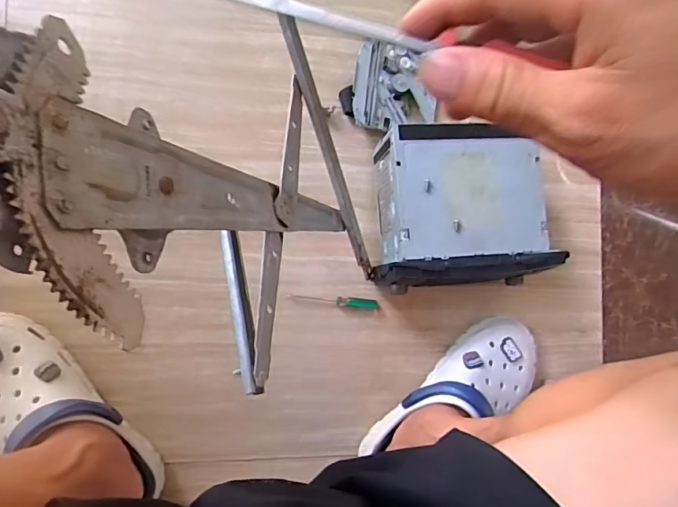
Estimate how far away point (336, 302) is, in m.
0.627
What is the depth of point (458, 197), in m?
0.539
